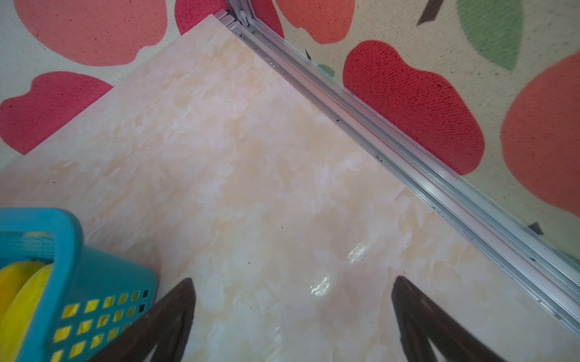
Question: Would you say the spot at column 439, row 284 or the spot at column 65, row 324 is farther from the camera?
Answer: The spot at column 439, row 284

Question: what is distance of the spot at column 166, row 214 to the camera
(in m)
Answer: ~0.229 metres

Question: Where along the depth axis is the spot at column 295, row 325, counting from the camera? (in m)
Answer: ~0.168 metres

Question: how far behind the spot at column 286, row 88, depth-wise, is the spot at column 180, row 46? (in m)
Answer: ~0.083 metres

